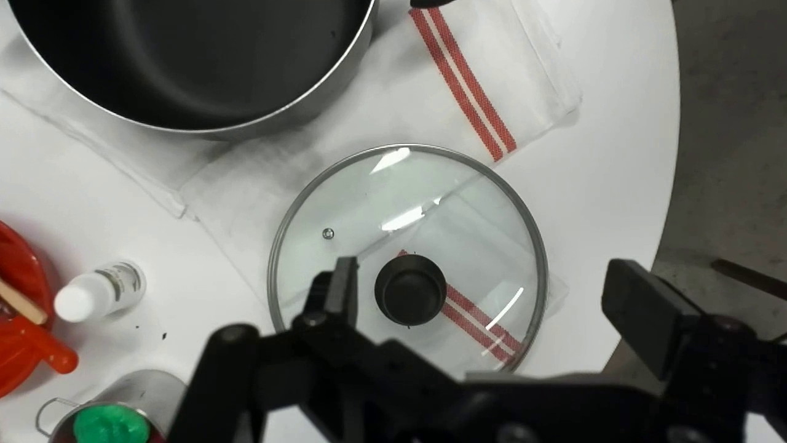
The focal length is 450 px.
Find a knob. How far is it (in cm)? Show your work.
Position in the image: (411, 290)
Endpoints: (385, 264), (436, 316)
Size in pixels = sqrt((436 - 385)^2 + (316 - 264)^2) = 73 px
Actual size: about 6.1 cm
Distance = focal length * actual size / size in pixels = 450 * 6.1 / 73 = 37.6 cm
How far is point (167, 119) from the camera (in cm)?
37.0
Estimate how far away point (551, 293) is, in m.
0.426
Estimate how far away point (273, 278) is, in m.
0.407
